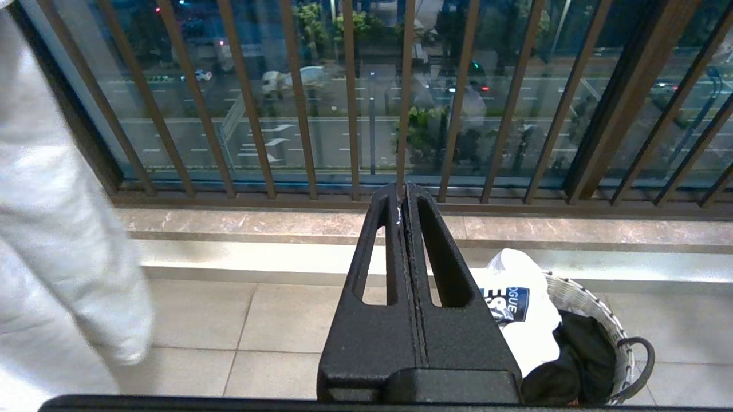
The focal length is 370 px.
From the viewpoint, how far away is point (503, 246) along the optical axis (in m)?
1.096

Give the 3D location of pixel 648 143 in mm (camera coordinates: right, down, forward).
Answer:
(724, -170, 954)

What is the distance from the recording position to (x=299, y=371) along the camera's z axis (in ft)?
3.593

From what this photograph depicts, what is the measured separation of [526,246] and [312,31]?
2.684 ft

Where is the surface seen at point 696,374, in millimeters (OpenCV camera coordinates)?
(954, 482, 1076)

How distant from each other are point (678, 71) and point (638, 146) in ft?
0.698

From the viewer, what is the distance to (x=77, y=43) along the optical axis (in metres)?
0.849

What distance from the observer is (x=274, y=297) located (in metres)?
1.251

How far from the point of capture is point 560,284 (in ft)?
2.999

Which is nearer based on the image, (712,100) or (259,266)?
(712,100)

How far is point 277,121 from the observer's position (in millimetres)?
972

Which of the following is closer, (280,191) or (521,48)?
(521,48)

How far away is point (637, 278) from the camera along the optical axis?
3.942 feet

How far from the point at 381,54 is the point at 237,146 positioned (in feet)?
1.578

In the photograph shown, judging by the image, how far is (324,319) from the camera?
1.199 m

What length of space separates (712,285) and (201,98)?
1640 millimetres

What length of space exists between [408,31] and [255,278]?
92.0 centimetres

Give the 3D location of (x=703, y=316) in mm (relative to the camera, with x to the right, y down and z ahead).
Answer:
(1080, 347, 1191)

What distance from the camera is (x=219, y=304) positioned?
1238 mm

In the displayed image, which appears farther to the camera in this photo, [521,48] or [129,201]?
[129,201]

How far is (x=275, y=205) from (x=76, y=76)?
0.589 metres
